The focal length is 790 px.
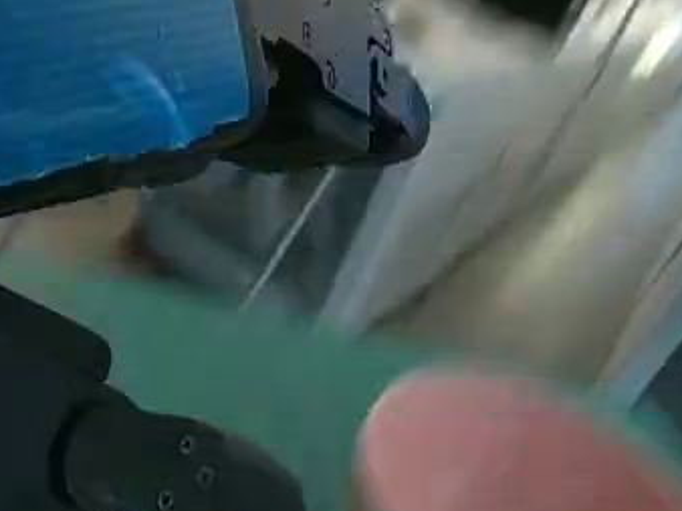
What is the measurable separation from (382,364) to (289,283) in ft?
3.252

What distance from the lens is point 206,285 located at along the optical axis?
1.605 m

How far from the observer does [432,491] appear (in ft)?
1.454

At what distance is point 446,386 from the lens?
0.435 meters

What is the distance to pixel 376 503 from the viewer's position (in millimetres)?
325

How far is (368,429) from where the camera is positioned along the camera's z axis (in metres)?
0.368

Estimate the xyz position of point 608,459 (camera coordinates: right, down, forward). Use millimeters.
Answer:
(148, 113, 442)

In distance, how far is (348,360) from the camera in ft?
1.929

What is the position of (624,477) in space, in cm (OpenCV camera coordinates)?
(15.5, 12.2, 43.6)

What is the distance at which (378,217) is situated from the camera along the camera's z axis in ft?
4.792

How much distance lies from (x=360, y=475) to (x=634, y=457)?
0.581 feet

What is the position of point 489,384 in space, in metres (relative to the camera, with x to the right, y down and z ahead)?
(0.083, 0.073, 0.447)

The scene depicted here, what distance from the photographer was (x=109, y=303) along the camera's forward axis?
52.3 centimetres

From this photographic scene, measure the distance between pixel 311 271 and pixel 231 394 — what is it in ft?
3.497

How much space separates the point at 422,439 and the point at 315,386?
126 mm

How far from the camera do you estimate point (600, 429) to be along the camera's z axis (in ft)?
1.473
